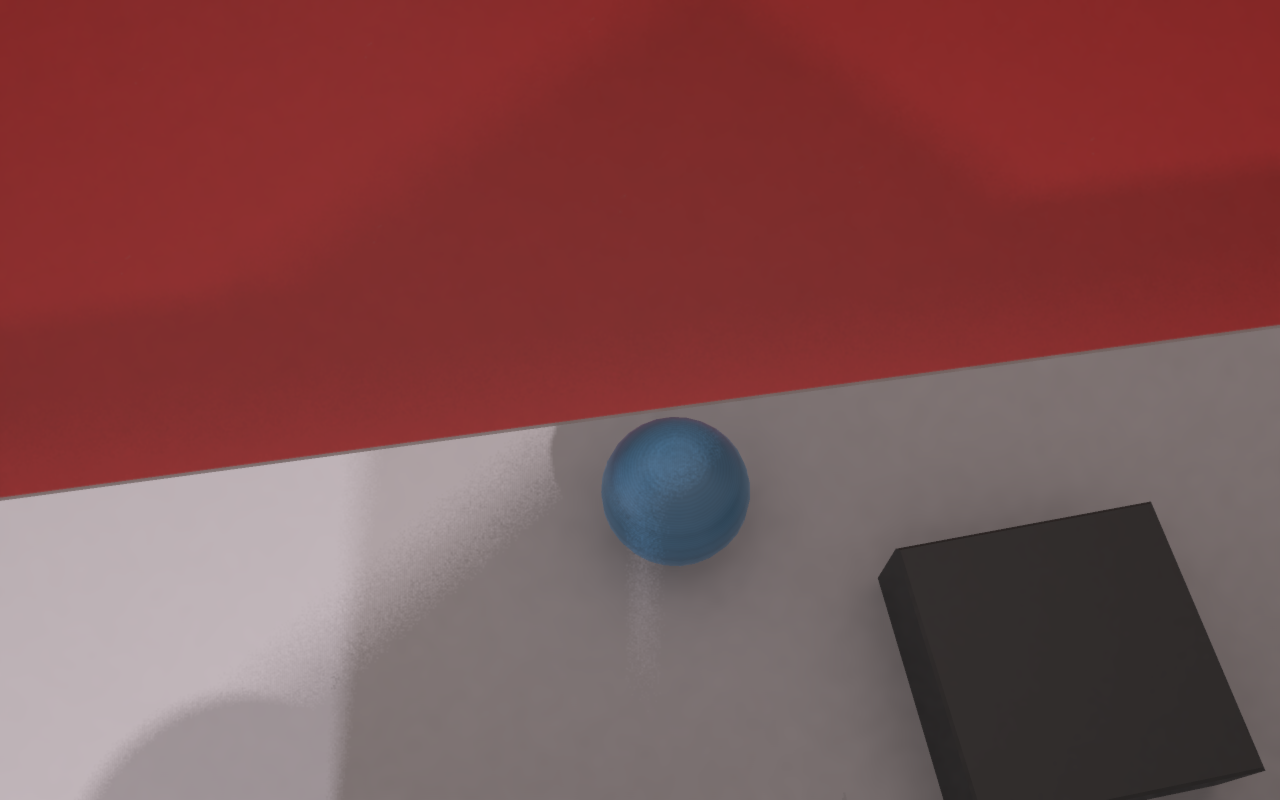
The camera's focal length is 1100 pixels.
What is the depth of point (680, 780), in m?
0.282
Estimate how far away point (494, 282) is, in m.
1.084
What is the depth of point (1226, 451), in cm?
32.3
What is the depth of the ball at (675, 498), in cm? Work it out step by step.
Physical size ≈ 3.8 cm
Opposite edges: (675, 417), (675, 565)
Apparent size = 565 - 417 = 148 px
Distance from the camera = focal length × physical size / apparent size = 1100 × 3.8 / 148 = 28.2 cm
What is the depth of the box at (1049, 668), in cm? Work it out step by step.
Physical size ≈ 7.3 cm
Opposite edges: (916, 708), (1202, 623)
Apparent size = √((1202 - 916)² + (708 - 623)²) = 298 px
Distance from the camera = focal length × physical size / apparent size = 1100 × 7.3 / 298 = 26.9 cm
